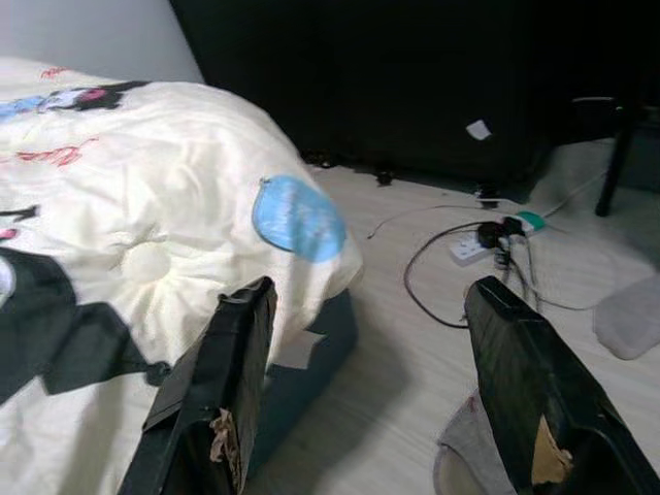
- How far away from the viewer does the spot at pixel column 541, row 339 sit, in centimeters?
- 7.7 centimeters
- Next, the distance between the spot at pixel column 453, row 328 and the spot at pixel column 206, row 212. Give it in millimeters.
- 546 millimeters
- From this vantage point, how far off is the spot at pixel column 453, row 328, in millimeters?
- 755 millimeters
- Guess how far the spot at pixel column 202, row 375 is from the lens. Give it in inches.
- 2.7 inches
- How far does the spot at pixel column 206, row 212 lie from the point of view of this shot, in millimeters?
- 355 millimeters
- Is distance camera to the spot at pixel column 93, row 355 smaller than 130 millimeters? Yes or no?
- no
